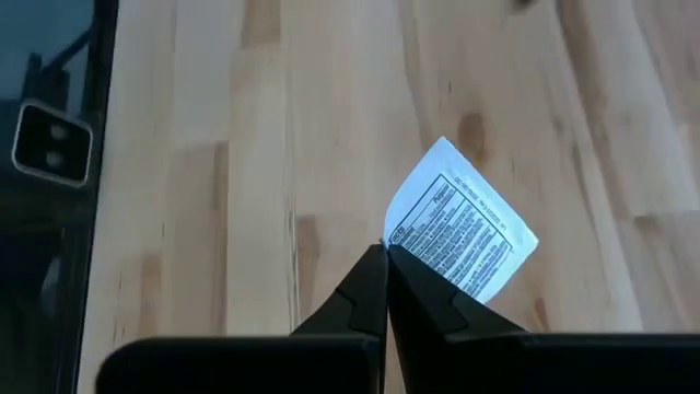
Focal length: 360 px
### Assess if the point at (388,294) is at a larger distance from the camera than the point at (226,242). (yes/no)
no

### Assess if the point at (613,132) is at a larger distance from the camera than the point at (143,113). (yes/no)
no

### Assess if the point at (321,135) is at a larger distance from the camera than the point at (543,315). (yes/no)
yes

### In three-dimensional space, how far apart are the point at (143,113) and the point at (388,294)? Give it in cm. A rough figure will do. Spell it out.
twenty-four centimetres

